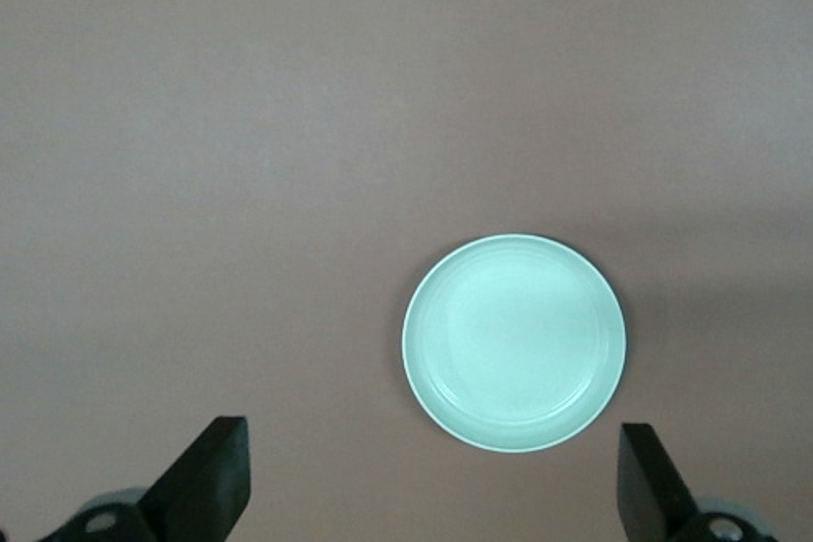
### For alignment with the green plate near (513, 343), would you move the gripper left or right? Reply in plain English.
Right, that's it.

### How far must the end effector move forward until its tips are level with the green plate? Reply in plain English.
Approx. 16.3 inches.

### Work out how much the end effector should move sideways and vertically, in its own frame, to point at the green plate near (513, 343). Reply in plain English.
Shift 1.8 inches right and 3.6 inches down.

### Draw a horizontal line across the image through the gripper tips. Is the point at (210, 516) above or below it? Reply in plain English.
The point at (210, 516) appears below the gripper tips in the image.

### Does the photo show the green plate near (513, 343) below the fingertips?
No.

